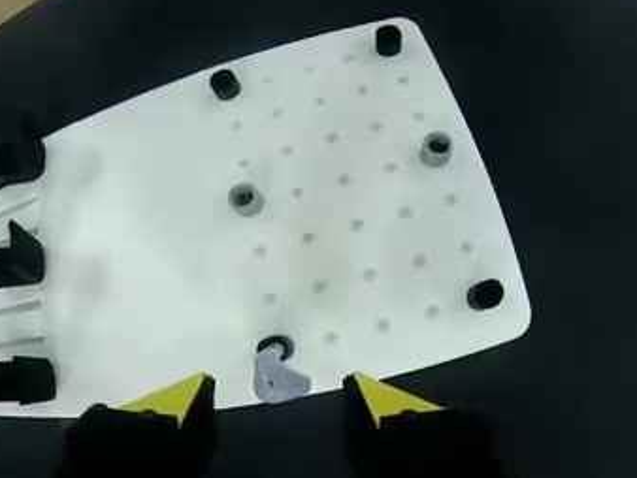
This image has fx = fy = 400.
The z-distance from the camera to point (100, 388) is 15 centimetres.
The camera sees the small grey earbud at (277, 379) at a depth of 11 centimetres.
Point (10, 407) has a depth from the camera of 15 centimetres.
